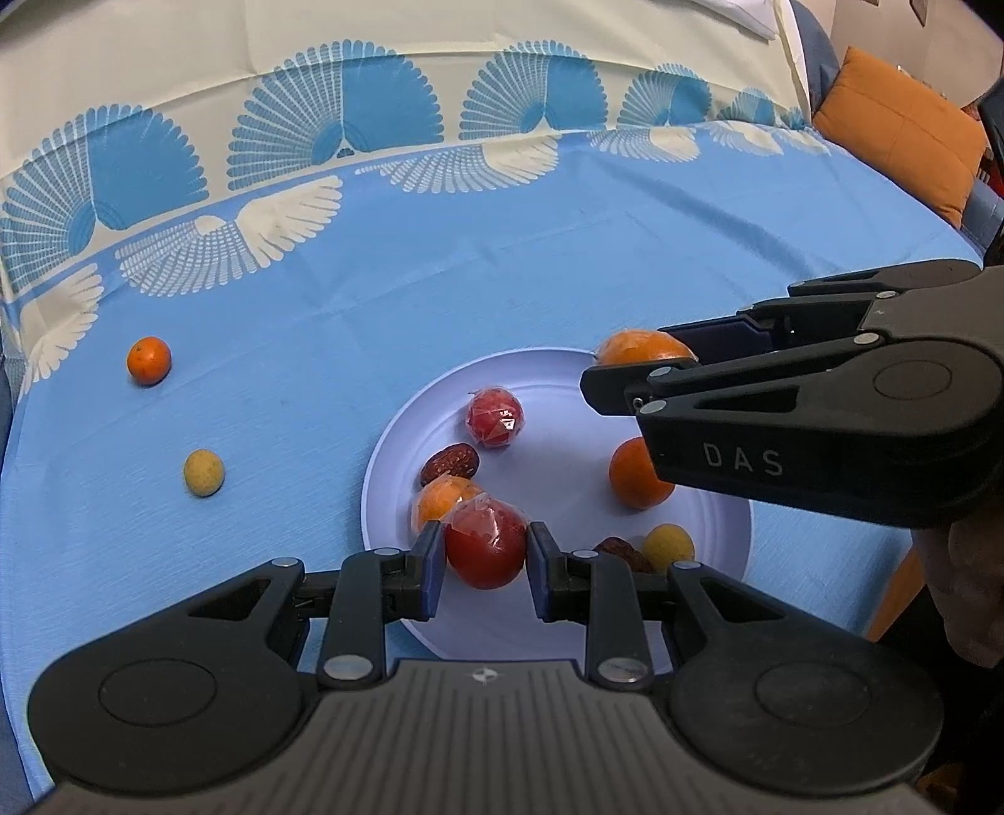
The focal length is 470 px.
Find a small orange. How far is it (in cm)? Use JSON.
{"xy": [635, 482], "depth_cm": 22.8}
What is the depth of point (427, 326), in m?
0.337
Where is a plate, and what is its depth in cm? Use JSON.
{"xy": [552, 471], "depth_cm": 25.8}
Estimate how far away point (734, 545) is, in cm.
20.9
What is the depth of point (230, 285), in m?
0.373
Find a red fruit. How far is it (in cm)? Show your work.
Pixel: (496, 420)
Opposite edges: (476, 441), (511, 393)
Apparent size = √((511 - 476)² + (441 - 393)²) = 59 px
Real size ≈ 3.3 cm
Depth = focal length · real size / apparent size = 470 · 3.3 / 59 = 26.3 cm
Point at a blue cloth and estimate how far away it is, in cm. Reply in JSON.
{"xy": [298, 358], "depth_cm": 31.7}
